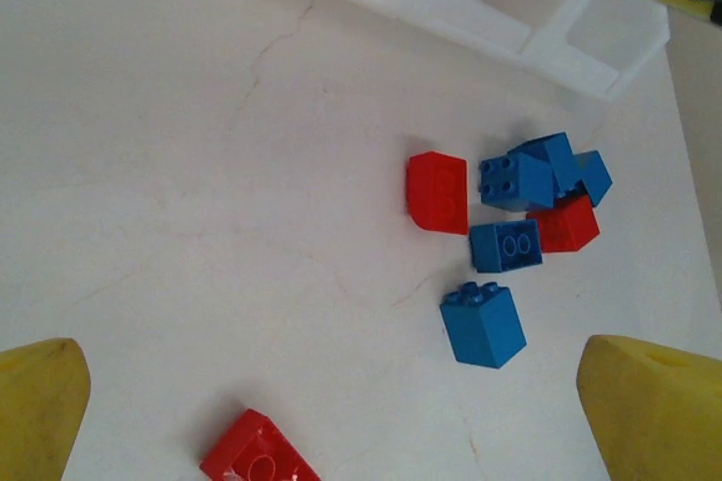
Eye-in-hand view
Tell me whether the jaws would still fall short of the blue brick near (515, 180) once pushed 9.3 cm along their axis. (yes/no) yes
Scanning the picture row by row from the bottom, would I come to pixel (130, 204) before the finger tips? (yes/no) No.
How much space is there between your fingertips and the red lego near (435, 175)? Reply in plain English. Straight-line range from the fingertips to the red lego near (435, 175): 8.3 in.
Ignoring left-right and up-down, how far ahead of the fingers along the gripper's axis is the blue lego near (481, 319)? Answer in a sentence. To be level with the blue lego near (481, 319), the gripper must still advance 6.0 in.
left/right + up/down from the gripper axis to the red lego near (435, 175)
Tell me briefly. You'd move 2.5 in right and 2.0 in down.
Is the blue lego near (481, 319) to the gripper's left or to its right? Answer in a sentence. The lateral correction needed for the blue lego near (481, 319) is to the right.
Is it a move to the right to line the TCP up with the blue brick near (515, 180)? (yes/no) yes
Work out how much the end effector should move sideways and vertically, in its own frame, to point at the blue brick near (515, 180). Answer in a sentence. It's 4.9 in right and 2.7 in down in the gripper's frame.
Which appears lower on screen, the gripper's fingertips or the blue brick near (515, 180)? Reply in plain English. In the photo, the gripper's fingertips appear lower than the blue brick near (515, 180).
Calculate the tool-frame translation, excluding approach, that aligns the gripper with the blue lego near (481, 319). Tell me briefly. It's 3.5 in right and 4.8 in down.
